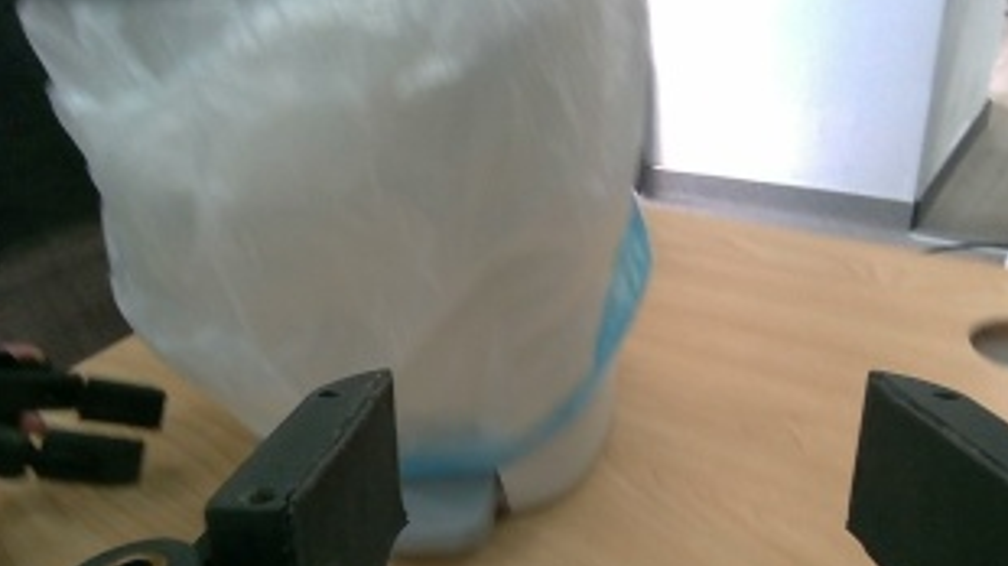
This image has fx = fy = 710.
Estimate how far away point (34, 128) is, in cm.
104.6
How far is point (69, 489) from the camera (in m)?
0.40
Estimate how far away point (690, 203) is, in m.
2.03
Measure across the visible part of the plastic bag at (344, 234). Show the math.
Physical span ≈ 19.5 cm
Edge pixels: (108, 234), (645, 234)
Apparent span = 645 - 108 = 537 px
